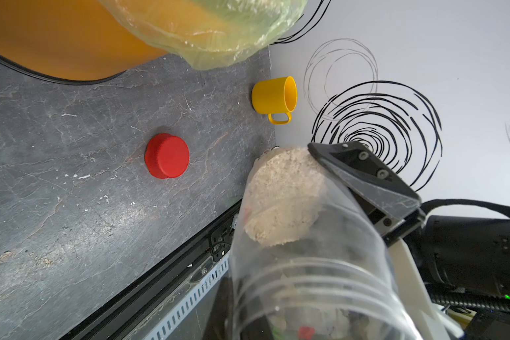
[request] When swapping the yellow cup and the red cap at (168, 151), which object travels toward the left of the frame: the red cap at (168, 151) or the yellow cup?
[reply] the yellow cup
[request] Which is safer from a crop that removes the bottom part of the photo, the yellow cup or the red cap at (168, 151)?
[reply] the yellow cup
[request] If a tool must reach the yellow cup from the side facing the red cap at (168, 151), is that left or right, from the camera's view?
[reply] left
[request] If a portrait-mode effect kept the foreground crisp and blurred the background, which of the yellow cup or the red cap at (168, 151) would end up sharper?
[reply] the red cap
